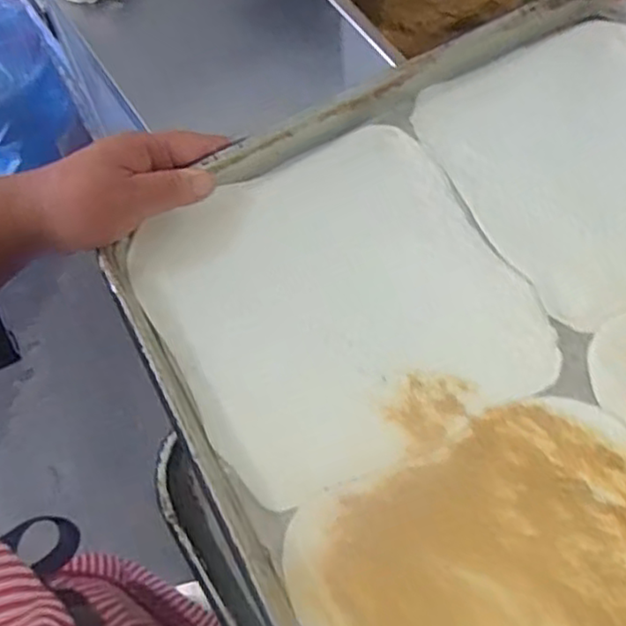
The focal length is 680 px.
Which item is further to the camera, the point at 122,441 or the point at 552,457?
the point at 122,441

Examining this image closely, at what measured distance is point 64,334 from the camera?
138.8 centimetres

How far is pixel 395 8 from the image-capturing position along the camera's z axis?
2.089 feet

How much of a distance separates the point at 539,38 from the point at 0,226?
0.37m

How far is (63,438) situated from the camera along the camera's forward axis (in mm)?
1384

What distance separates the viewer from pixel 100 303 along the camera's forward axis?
4.561 feet

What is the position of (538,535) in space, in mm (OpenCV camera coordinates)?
(106, 105, 344)

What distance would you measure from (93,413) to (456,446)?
116.1cm

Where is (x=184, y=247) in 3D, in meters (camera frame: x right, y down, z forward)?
(-0.078, -0.040, 0.408)

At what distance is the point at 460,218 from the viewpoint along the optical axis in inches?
16.05

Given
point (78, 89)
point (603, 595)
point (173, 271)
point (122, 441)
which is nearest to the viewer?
point (603, 595)

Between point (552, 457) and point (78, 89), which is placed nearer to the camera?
point (552, 457)

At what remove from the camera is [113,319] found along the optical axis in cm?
139.5

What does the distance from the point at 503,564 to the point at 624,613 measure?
54 mm

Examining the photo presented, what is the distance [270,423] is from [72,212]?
0.16 metres

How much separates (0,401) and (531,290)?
4.146ft

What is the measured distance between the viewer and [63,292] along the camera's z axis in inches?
53.96

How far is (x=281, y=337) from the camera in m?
0.39

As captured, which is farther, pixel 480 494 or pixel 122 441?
pixel 122 441

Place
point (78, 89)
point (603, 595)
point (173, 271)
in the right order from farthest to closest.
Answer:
point (78, 89), point (173, 271), point (603, 595)

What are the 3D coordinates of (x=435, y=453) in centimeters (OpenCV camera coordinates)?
(6.1, 7.0, 35.9)

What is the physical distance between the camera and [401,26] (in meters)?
0.66

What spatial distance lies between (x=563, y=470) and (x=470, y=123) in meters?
0.21
